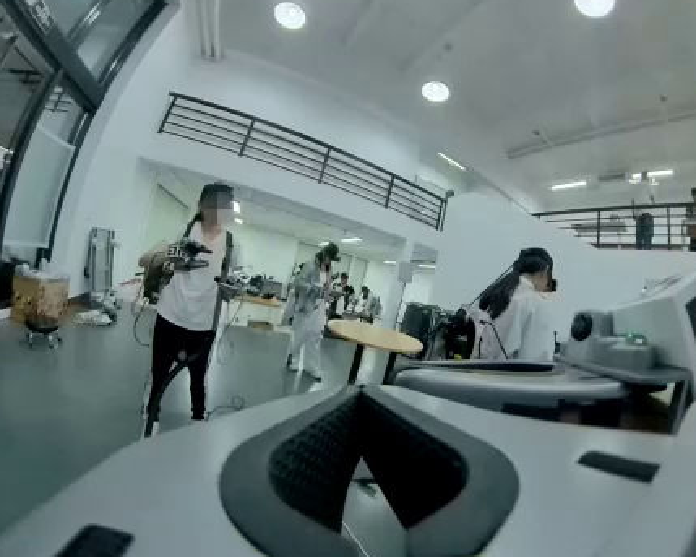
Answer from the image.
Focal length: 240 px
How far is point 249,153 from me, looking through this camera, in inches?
157.4in.
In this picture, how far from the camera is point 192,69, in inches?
130.0in.
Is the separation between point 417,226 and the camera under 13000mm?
Yes.
